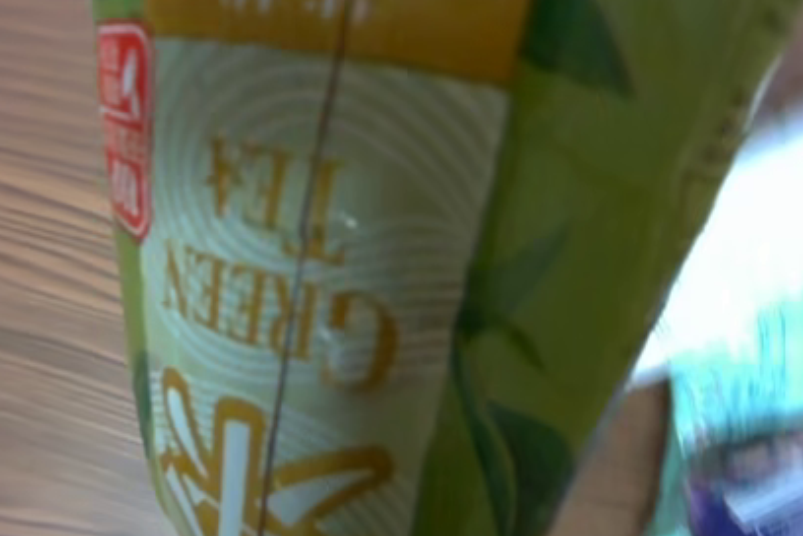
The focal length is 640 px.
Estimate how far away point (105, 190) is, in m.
0.263
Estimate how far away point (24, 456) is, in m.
0.308
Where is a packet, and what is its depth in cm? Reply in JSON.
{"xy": [766, 387], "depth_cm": 24.0}
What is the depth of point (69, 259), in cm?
27.4
